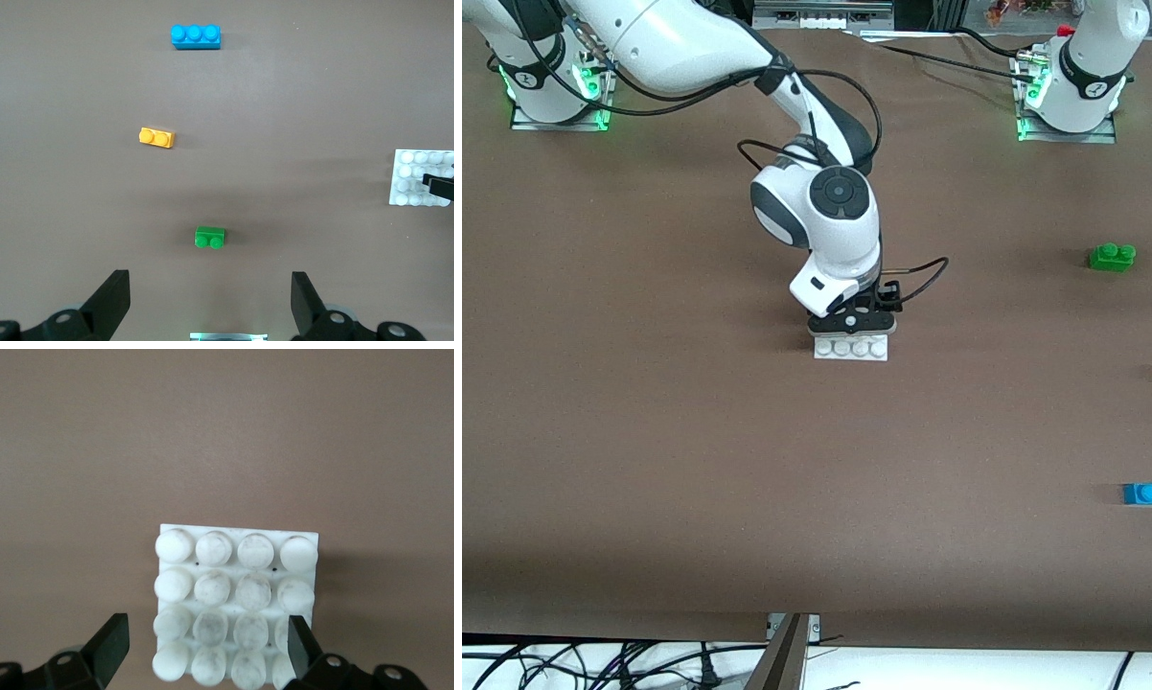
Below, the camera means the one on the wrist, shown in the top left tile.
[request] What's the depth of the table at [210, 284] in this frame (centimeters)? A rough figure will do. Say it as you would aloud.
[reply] sixty-six centimetres
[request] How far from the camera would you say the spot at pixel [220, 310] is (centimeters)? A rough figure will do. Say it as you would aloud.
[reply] sixty-eight centimetres
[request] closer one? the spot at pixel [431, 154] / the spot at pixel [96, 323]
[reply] the spot at pixel [96, 323]
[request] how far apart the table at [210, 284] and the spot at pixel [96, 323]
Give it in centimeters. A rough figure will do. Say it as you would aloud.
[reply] fifty-eight centimetres
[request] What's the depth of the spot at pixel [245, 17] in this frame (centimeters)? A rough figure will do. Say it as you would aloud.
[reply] fifty-six centimetres
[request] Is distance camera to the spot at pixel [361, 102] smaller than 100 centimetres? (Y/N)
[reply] Y
